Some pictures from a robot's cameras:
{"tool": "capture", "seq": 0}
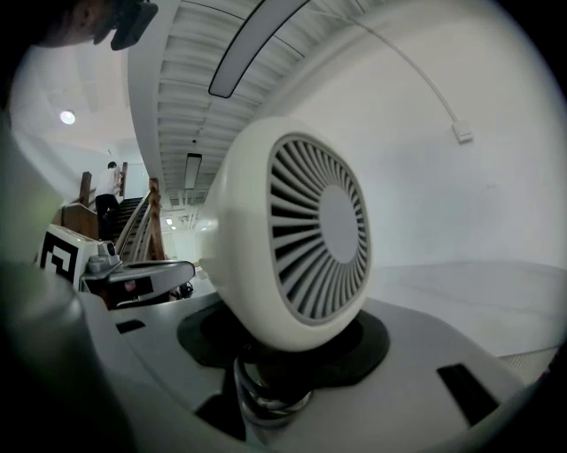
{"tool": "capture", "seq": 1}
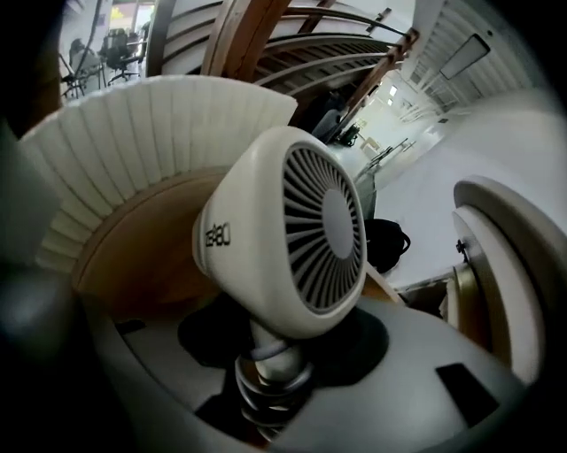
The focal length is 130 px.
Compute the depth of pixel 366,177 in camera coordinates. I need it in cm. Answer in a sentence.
In camera coordinates, pixel 366,177 has a depth of 230.2 cm.
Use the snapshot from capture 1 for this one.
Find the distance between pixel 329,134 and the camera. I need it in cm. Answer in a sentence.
The range from the camera to pixel 329,134 is 166.6 cm.
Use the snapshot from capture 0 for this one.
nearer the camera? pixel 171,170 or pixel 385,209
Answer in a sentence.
Out of pixel 171,170 and pixel 385,209, closest to the camera is pixel 385,209.
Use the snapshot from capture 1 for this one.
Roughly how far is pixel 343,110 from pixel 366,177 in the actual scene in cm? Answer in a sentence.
Measured in 3D, the distance from pixel 343,110 to pixel 366,177 is 145.5 cm.
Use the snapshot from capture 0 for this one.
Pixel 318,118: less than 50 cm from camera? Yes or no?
no
